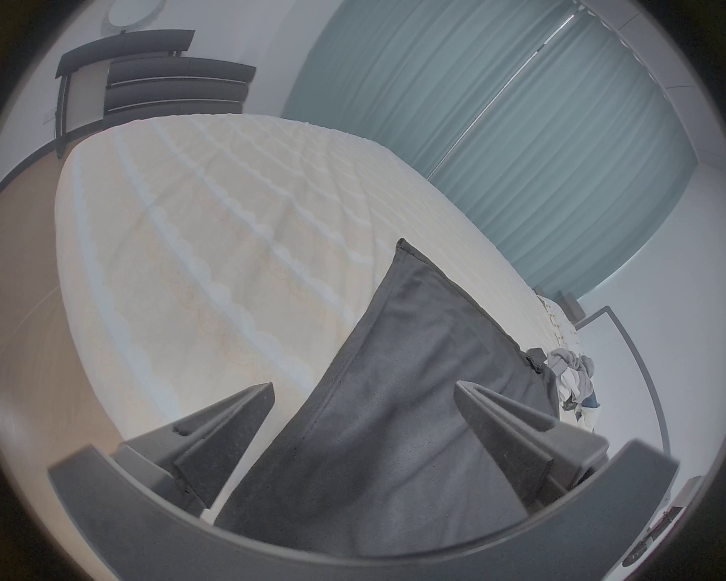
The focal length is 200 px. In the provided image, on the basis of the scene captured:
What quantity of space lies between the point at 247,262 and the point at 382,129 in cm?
174.2

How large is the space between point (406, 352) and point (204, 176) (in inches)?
12.59

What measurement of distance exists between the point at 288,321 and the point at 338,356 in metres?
0.05

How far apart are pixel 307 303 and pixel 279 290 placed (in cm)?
2.8

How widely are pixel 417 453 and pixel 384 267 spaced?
0.22 meters

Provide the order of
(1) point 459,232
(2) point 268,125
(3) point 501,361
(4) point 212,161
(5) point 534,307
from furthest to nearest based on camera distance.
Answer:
(5) point 534,307, (1) point 459,232, (2) point 268,125, (3) point 501,361, (4) point 212,161

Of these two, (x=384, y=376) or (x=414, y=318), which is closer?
(x=384, y=376)

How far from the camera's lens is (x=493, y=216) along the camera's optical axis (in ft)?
4.21

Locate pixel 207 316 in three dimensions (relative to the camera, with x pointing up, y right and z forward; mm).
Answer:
(-19, -112, 119)

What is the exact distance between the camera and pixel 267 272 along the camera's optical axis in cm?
16.8

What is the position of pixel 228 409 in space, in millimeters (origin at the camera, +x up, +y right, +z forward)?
(-45, -51, 59)

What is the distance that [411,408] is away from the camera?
0.16 metres

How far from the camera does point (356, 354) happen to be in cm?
16.5

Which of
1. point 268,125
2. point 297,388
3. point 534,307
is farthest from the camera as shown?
point 534,307

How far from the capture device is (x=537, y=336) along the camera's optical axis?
0.57 m

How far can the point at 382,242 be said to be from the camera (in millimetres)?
307

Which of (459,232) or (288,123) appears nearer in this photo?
(288,123)

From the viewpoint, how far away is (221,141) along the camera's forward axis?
0.789 feet

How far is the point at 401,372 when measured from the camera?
175 mm

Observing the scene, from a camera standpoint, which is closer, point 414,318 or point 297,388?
point 297,388

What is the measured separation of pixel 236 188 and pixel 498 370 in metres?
0.47

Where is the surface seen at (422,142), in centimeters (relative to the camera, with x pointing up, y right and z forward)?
(112.8, 45.6, 124.3)

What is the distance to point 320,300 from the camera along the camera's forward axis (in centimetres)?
18.3
